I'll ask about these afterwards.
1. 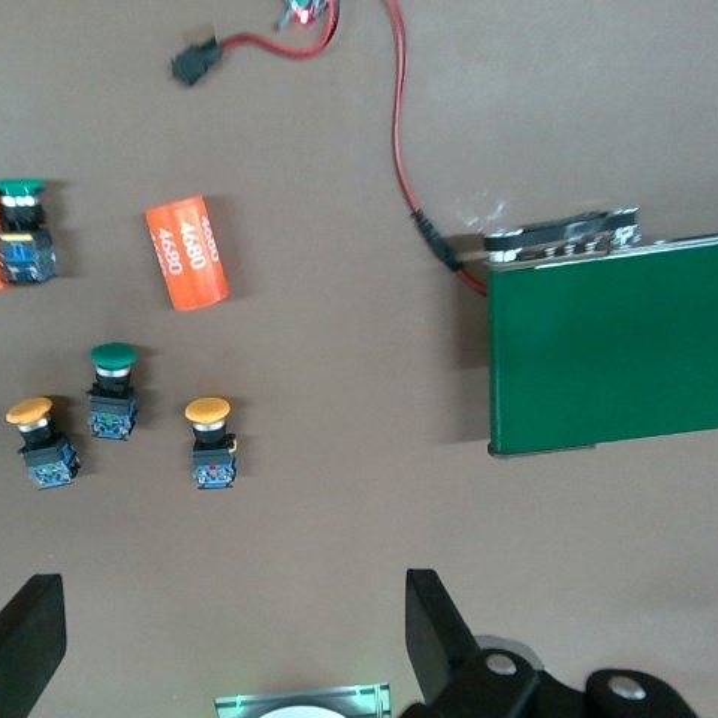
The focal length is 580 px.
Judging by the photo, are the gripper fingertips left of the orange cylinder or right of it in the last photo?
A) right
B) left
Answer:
A) right
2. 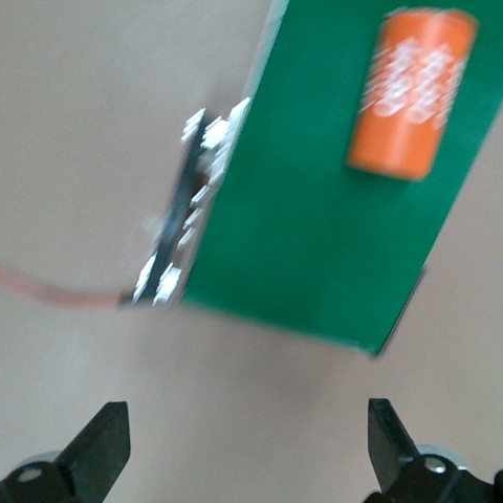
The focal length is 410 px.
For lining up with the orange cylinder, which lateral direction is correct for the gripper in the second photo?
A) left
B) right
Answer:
B) right
